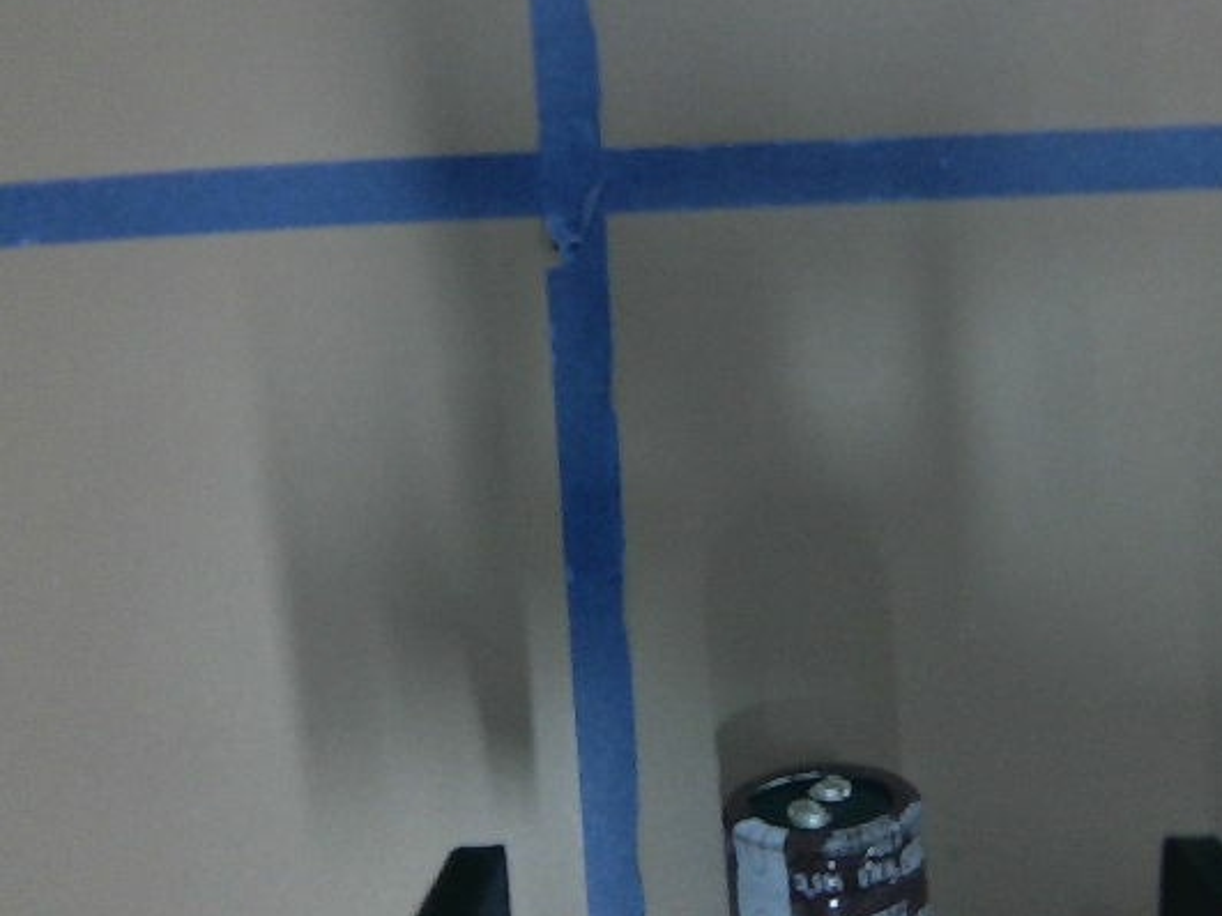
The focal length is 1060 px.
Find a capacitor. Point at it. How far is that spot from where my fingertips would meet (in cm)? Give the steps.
Where the fingertips would meet: pixel (825, 864), depth: about 16.0 cm
Capacitor: pixel (829, 905), depth: about 14.9 cm
Forward = object depth - fingertip depth = 14.9 - 16.0 = -1.1 cm
Right of the fingertips: about 0.0 cm
Down from the fingertips: about 0.1 cm
Distance = sqrt(forward^2 + right^2 + down^2) = sqrt((-1.1)^2 + 0.0^2 + 0.1^2) = 1.1 cm
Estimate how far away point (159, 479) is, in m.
0.170
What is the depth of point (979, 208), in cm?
16.7
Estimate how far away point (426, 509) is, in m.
0.171
